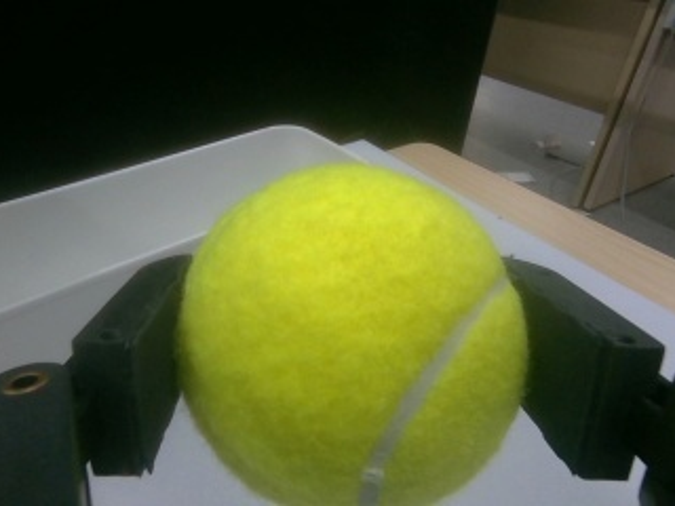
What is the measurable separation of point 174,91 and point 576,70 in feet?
4.46

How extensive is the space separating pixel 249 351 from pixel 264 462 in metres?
0.02

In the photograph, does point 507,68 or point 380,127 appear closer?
point 380,127

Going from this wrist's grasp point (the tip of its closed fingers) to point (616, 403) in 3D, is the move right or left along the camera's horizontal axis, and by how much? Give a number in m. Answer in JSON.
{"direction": "right", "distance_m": 0.042}

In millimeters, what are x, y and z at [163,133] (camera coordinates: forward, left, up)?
(1117, 438, 300)

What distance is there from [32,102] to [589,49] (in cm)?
166.0

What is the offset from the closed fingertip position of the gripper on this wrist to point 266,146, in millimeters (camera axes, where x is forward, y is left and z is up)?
(211, 50, 82)

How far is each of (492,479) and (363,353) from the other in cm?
20.4

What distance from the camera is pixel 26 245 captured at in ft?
0.81

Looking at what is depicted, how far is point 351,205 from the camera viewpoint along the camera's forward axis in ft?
0.24

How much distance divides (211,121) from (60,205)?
0.99 meters

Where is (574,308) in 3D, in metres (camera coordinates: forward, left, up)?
(0.077, -0.038, -0.009)

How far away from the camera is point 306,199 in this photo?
7.4cm

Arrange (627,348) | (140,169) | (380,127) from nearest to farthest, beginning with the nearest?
(627,348) < (140,169) < (380,127)

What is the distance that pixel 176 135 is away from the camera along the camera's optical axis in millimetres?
1140

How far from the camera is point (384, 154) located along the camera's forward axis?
1.719 ft

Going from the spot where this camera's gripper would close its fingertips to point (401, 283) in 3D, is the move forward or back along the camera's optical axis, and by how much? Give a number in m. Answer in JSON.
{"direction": "back", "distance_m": 0.046}

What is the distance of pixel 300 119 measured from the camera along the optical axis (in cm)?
131.2

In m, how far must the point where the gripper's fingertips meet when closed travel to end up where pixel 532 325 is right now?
0.05

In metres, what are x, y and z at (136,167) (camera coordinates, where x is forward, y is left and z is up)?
(0.272, 0.124, 0.052)

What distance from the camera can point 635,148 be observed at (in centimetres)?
167.5

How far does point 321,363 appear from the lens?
63 millimetres

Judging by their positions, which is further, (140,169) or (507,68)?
(507,68)

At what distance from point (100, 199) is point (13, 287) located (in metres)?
0.07

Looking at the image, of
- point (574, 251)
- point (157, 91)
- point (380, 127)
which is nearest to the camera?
point (574, 251)

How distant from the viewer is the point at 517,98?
2.80 metres

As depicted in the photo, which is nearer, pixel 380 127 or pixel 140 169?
pixel 140 169
